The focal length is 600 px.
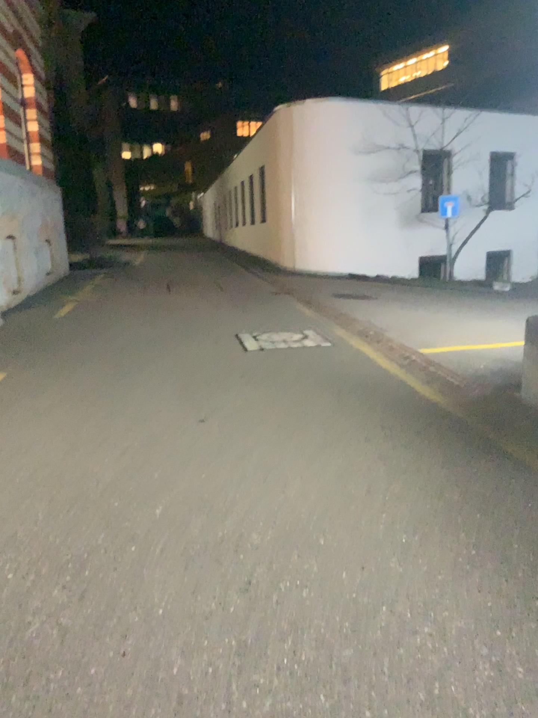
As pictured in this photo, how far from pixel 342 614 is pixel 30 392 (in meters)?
3.55

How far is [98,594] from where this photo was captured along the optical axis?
2469 mm

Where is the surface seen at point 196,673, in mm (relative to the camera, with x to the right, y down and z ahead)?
(-244, 1095, 2045)

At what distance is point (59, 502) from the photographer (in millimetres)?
3283

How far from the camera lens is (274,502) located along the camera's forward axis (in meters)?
3.27

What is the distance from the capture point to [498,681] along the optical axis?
79.1 inches

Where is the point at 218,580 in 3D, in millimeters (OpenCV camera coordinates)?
(-210, 979, 2566)

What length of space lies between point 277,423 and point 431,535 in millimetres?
1714

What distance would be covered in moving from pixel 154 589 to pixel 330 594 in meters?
0.73

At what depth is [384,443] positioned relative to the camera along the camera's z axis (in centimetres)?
408

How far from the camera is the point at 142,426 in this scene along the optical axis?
4.36m

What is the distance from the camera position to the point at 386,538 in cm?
289

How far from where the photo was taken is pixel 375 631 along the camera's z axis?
2.25m

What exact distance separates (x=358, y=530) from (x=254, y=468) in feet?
2.99

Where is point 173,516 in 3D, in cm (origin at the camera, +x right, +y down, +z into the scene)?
(-49, 86, 312)

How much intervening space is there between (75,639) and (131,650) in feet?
0.75

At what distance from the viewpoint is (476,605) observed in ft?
7.87
